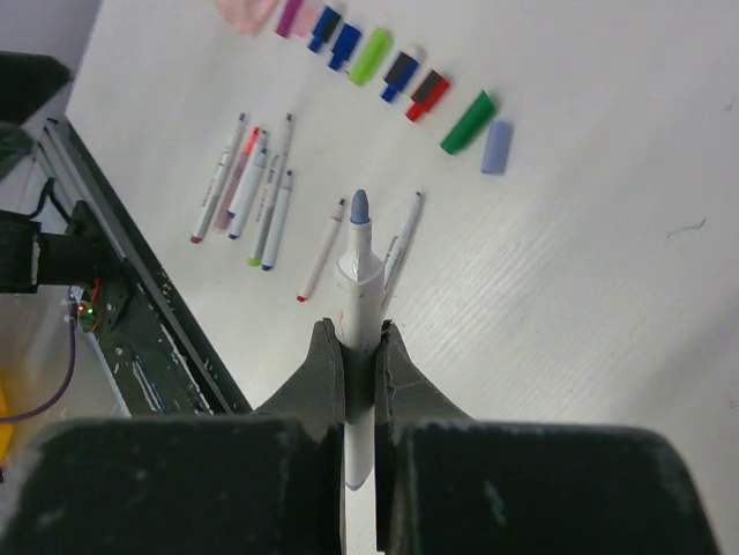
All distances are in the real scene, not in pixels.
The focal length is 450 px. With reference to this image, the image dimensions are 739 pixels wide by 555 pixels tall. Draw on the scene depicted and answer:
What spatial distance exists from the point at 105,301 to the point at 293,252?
31.3 cm

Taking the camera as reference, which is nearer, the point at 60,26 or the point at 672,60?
the point at 672,60

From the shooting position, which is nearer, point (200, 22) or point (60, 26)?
point (200, 22)

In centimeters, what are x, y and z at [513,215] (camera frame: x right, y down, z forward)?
(8.6, -3.8, 26.8)

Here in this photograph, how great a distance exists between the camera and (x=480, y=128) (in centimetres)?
28.2

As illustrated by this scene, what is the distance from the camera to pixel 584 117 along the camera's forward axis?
24.7cm

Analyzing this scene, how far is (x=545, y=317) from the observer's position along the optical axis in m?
0.26

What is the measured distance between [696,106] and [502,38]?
0.382ft

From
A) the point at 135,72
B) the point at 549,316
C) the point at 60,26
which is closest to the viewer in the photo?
the point at 549,316

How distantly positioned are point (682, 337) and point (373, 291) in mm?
188

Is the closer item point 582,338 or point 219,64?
point 582,338

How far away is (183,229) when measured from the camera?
471 millimetres

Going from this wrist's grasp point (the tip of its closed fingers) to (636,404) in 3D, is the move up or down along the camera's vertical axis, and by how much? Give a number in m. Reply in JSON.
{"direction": "down", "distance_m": 0.047}

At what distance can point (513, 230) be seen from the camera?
0.27m

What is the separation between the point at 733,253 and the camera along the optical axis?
0.21 m

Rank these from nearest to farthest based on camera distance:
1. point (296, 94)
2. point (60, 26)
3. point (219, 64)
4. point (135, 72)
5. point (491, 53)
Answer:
1. point (491, 53)
2. point (296, 94)
3. point (219, 64)
4. point (135, 72)
5. point (60, 26)

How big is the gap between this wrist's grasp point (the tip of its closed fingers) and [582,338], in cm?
15.1

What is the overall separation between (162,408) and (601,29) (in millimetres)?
494

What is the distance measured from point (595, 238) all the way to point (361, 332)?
18.0 centimetres

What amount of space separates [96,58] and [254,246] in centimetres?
45.3

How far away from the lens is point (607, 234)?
238 mm

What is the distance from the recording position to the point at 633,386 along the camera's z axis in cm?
22.8

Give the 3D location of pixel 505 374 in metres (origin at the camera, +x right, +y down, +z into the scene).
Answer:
(0.080, 0.056, 0.266)

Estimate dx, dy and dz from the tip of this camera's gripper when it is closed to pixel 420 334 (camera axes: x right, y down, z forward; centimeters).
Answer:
(3.6, 2.0, 15.1)

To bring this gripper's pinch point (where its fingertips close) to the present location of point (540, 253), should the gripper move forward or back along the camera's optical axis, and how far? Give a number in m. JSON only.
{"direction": "forward", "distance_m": 0.108}

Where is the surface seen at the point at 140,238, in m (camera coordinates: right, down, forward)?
(-0.270, -0.047, 0.529)

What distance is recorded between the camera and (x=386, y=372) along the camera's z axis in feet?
0.33
